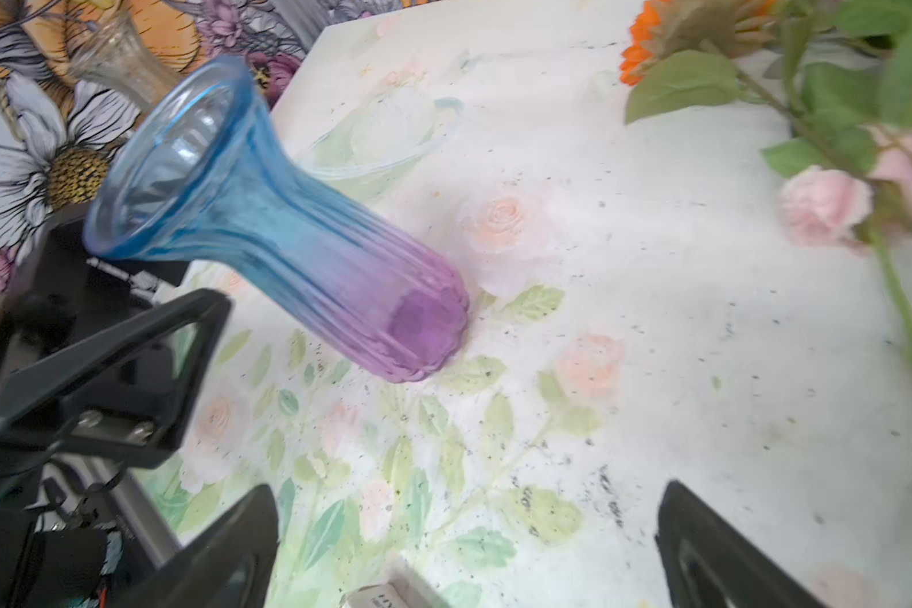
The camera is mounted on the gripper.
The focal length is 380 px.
Question: In a mirrored copy of this image, which would be further left, the pink bloom at (x=823, y=198) or the vase at (x=204, y=193)? Format: JSON
Answer: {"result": "the pink bloom"}

Question: Held up as a printed transparency and seen from its reverse side, which side of the pink bloom at (x=823, y=198) would the vase at (x=204, y=193) be on, right or left? Format: JSON
Answer: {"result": "right"}

